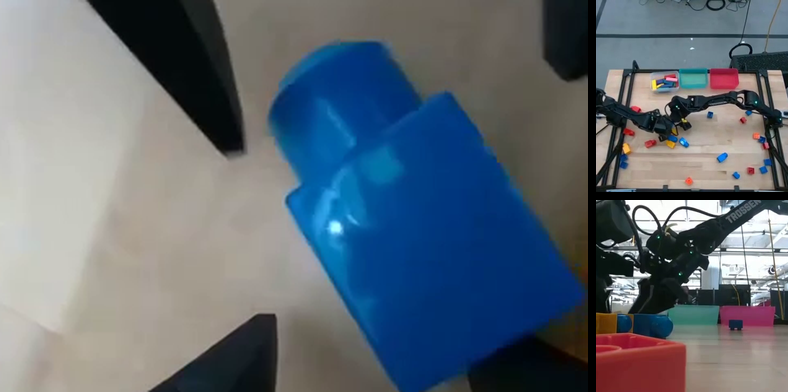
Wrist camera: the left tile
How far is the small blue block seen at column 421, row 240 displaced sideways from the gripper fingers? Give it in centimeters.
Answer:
0.4 cm to the right
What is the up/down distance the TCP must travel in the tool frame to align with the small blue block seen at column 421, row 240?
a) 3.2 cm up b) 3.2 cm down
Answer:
a
